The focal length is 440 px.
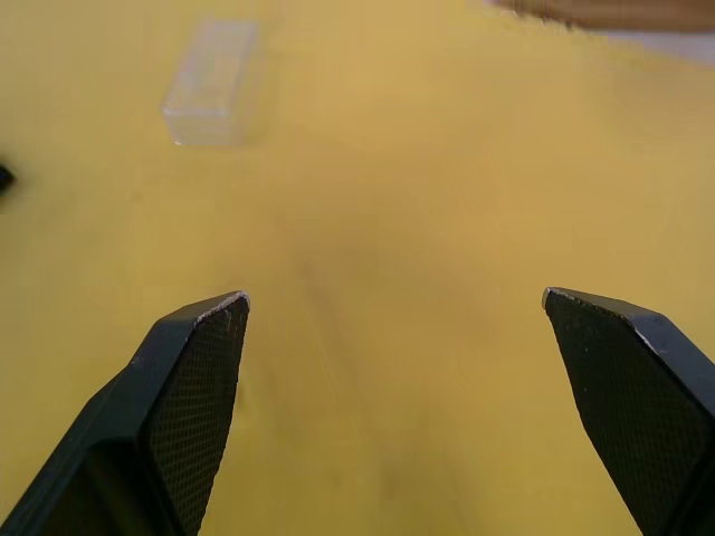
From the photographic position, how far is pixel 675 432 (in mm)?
62

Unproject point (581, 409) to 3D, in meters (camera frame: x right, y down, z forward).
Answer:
(0.045, 0.028, 0.089)

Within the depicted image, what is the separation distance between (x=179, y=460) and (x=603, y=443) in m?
0.073

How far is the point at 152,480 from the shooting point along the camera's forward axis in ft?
0.191

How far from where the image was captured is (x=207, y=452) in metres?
0.075

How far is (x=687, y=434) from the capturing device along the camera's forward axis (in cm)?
6.0

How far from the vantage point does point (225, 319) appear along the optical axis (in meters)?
0.087

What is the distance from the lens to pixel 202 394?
0.073 m

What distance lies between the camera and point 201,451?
72 mm

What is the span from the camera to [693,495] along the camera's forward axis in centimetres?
6.0

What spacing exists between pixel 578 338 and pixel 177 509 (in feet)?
0.256

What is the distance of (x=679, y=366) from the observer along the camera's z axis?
0.208ft

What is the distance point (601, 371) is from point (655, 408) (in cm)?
1.5

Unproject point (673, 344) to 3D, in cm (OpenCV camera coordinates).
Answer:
(4.8, 1.1, 6.7)

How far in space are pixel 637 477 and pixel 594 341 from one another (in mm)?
23

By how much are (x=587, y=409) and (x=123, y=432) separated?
81mm

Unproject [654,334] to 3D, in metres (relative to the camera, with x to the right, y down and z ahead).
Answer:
(0.046, 0.010, 0.069)

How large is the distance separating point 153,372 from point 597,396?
0.077m
